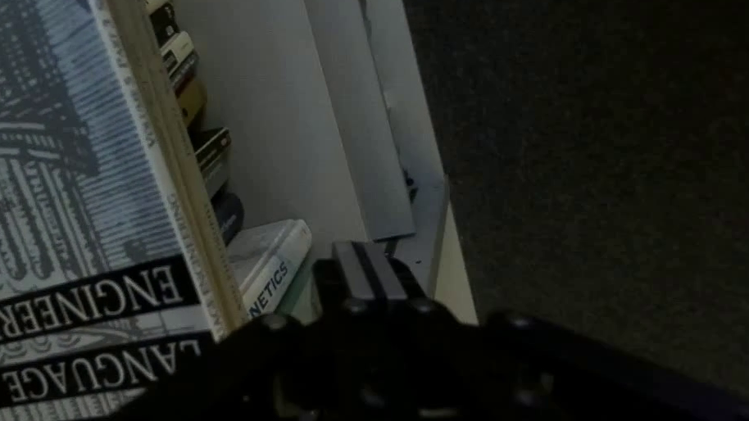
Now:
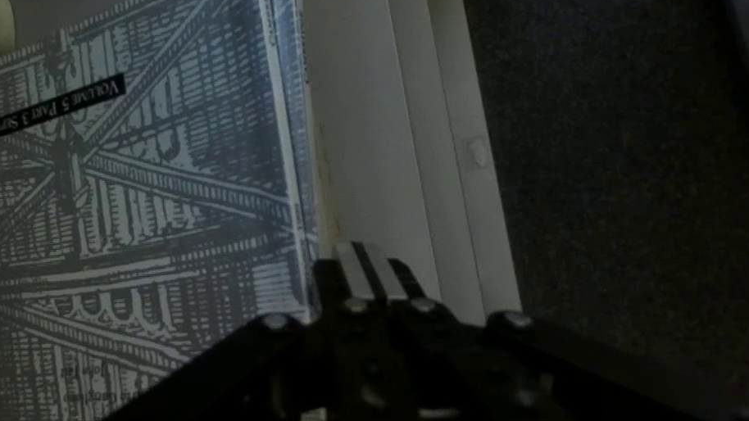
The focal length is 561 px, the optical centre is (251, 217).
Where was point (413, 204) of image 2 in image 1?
[306, 12]
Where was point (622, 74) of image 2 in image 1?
out of view
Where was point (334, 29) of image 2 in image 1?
out of view
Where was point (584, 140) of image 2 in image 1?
out of view
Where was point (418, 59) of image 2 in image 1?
out of view
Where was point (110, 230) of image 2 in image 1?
out of view
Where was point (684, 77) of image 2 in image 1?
out of view
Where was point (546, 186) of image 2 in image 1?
out of view
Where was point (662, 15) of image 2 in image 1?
out of view
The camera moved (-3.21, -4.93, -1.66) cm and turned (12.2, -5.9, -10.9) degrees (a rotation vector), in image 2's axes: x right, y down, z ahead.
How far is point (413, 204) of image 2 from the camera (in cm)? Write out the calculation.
Same point in image 1: (306, 12)
Lens distortion: small
Without the rotation = (306, 12) rotated by (-12.2, 5.9, 10.9) degrees = (386, 155)
Disparity in y = 155 - 204 = -49 px
Pixels from centre = 155 - 217 = -62 px
Depth = (focal length * move down - pixels from centre * move ahead) / disparity = (561 * (-4.93) - (-62) * (-1.66)) / (-49) = (-2765.73 - 102.92) / (-49) = -2868.65 / (-49) = 58.5 cm
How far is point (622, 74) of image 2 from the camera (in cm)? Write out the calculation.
Same point in image 1: out of view, so can't triangulate
Estimated depth ≈ 117.5 cm
